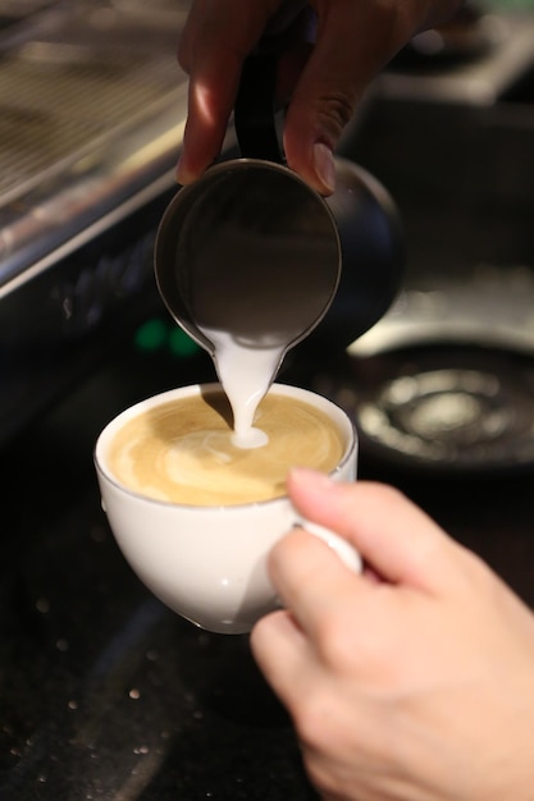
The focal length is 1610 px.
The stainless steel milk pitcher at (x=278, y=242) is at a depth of 24.3 in.
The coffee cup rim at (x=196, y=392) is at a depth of 24.1 in.
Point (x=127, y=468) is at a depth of 22.3 in.
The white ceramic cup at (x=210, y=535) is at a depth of 20.1 in.
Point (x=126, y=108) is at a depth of 29.4 in.
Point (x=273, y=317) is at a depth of 23.8 in.
